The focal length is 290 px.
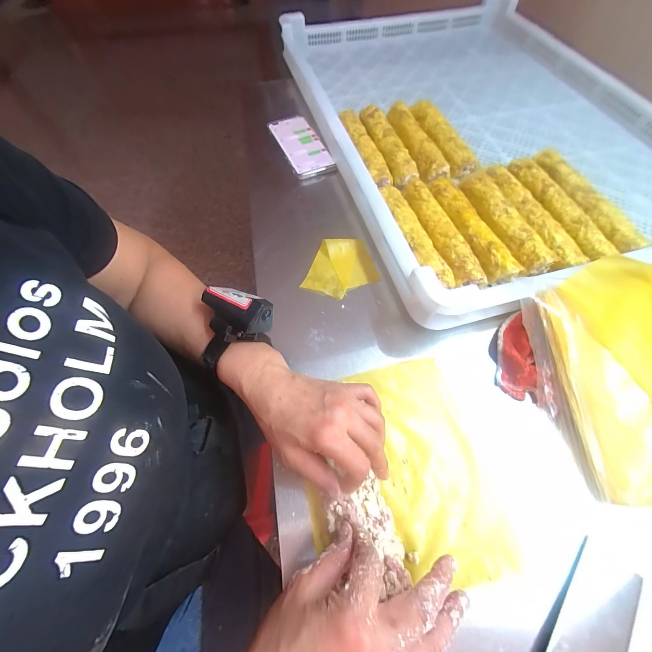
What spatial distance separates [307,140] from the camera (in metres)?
0.529

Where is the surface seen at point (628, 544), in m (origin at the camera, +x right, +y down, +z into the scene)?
(0.276, 0.199, 0.264)

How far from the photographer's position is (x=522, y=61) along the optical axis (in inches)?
24.56

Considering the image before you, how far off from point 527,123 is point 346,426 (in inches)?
26.17

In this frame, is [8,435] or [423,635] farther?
[423,635]

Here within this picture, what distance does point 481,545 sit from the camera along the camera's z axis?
10.59 inches

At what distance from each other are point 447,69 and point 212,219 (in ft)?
4.096

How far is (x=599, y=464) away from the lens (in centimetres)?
28.5

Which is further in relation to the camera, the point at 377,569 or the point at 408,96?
the point at 408,96

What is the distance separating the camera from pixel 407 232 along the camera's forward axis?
401 millimetres

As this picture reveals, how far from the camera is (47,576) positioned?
0.139 meters

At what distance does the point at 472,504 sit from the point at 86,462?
1.053 ft

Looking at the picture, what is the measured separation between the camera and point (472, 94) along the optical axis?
58.5 cm

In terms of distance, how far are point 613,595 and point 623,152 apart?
25.68 inches

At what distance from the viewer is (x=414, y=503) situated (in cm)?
28.0

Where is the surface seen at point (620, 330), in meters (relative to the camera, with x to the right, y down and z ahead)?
(0.317, 0.005, 0.312)

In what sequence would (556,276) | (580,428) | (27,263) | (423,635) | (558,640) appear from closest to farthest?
(27,263)
(423,635)
(558,640)
(580,428)
(556,276)

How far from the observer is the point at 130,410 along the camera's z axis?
177mm

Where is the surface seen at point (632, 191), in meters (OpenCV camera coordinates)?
(0.500, -0.218, 0.471)

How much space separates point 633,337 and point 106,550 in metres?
0.488

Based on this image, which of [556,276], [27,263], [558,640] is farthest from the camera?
[556,276]

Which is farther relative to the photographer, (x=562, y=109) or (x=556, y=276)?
(x=562, y=109)

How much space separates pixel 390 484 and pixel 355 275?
0.259 m
